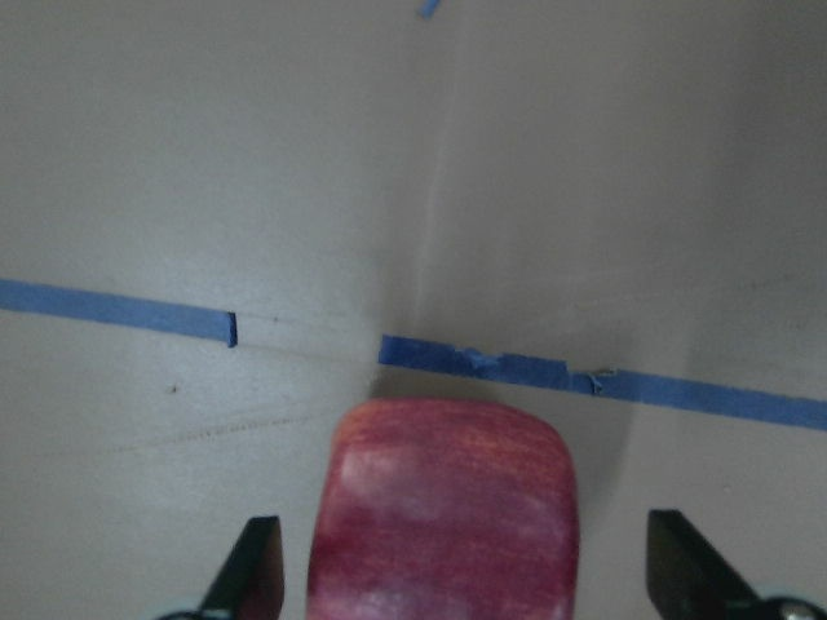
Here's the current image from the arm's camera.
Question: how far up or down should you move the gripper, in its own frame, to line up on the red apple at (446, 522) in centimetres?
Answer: Up 1.2 centimeters

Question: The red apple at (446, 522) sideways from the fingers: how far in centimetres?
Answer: Left 0.5 centimeters

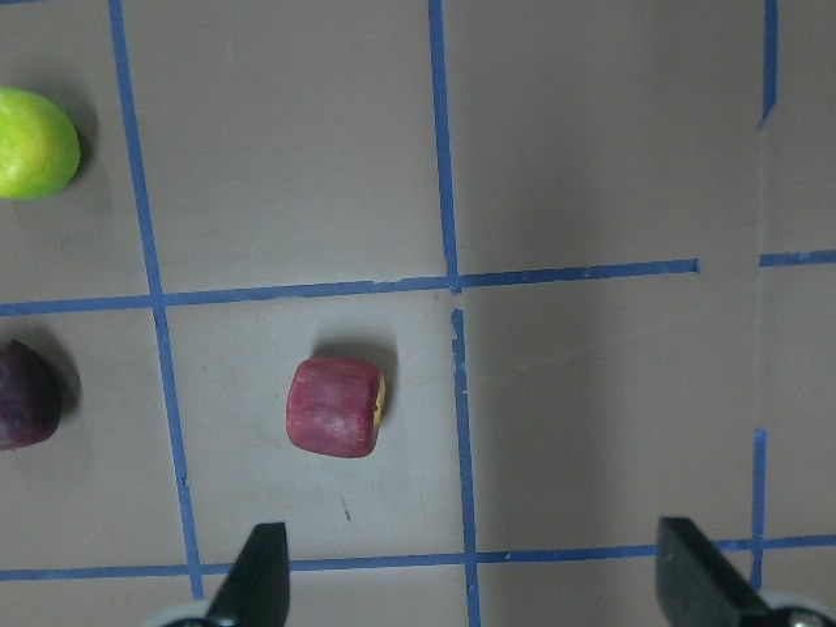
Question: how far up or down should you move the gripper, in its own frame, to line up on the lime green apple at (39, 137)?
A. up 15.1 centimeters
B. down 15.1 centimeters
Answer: A

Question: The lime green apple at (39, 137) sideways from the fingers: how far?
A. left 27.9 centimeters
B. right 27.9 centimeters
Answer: A

